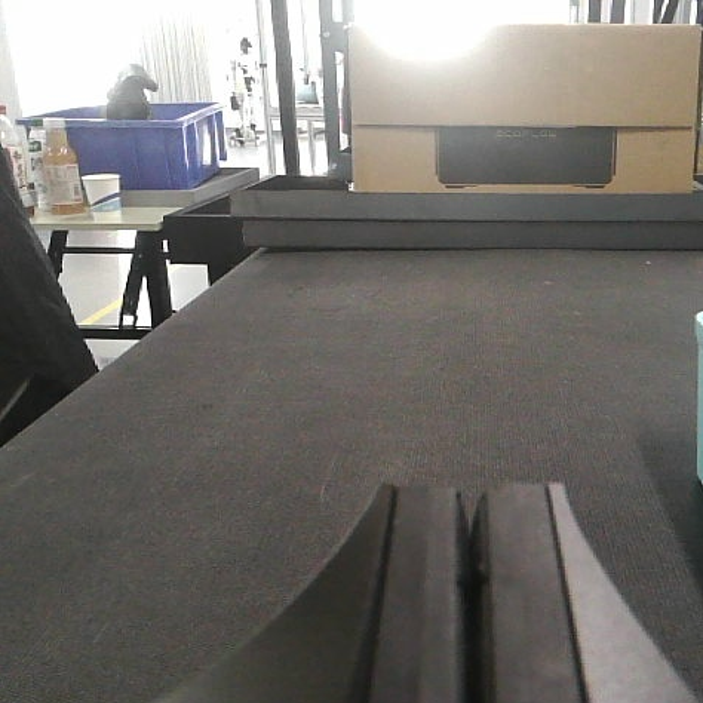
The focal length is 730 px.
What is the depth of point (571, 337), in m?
0.687
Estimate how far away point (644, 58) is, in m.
0.964
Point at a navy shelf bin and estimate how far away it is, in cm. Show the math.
Position in the image: (123, 149)
Edge pixels: (134, 121), (137, 190)
Span in the image = √((137 − 134)² + (190 − 121)²) = 69 px
True span ≈ 14.3 cm
Distance from the camera = focal length × true span / span in the image = 730 × 14.3 / 69 = 151.3 cm
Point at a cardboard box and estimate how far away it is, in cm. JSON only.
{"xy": [527, 111], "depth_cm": 97.5}
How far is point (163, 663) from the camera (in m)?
0.315
